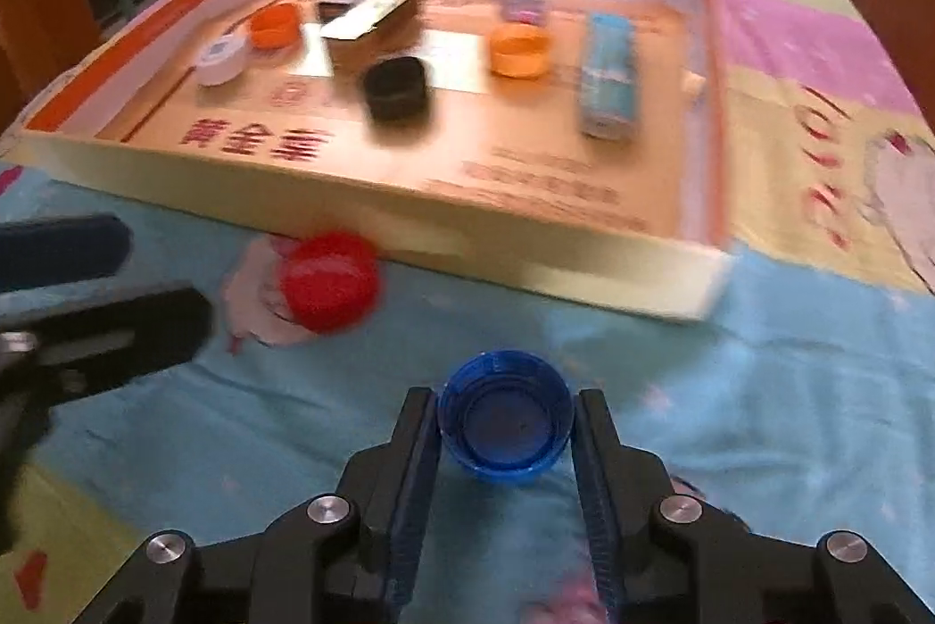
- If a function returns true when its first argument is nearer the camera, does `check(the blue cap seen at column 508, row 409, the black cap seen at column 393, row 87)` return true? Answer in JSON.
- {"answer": "yes"}
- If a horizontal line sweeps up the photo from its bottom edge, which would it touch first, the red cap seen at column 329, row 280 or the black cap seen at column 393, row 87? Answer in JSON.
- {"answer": "the red cap"}
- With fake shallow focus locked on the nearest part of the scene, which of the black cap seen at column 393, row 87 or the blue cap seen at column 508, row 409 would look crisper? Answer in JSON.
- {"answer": "the blue cap"}
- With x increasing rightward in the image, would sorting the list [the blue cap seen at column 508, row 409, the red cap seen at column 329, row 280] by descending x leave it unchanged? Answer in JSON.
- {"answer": "yes"}
